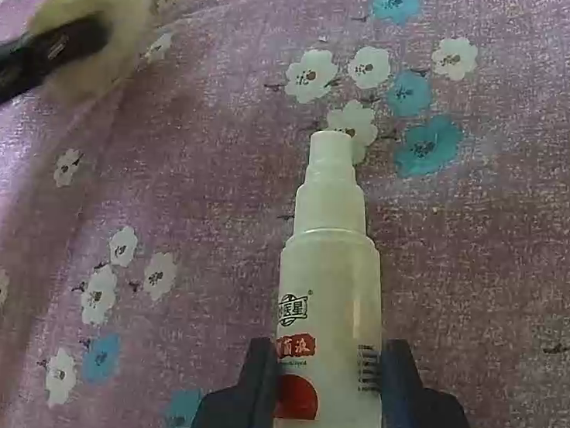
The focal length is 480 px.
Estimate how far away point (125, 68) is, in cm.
23.0
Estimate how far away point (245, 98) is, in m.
0.20
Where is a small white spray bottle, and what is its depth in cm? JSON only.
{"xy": [331, 283], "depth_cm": 11.8}
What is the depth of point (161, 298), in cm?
18.0
